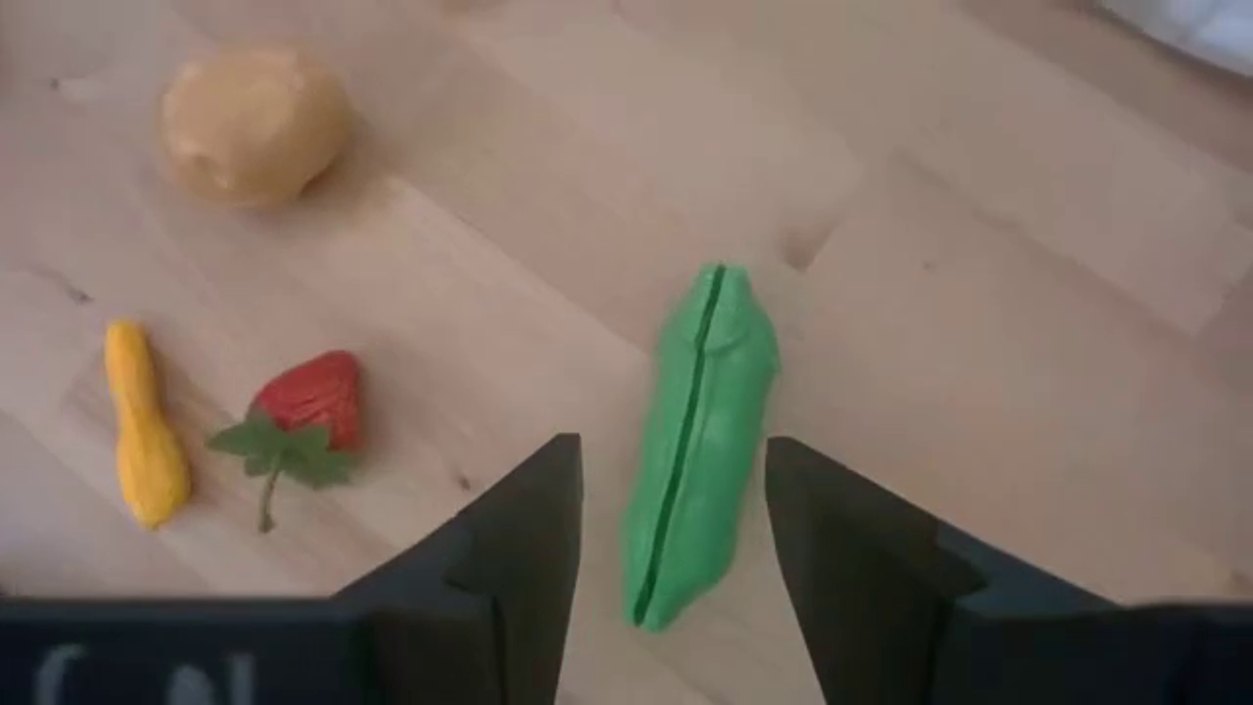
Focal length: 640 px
Operator: What translation vector, in cm, points from the camera to the green pea pod? Axes: x right, y down, z forward.
Robot: (1.9, 2.5, 16.6)
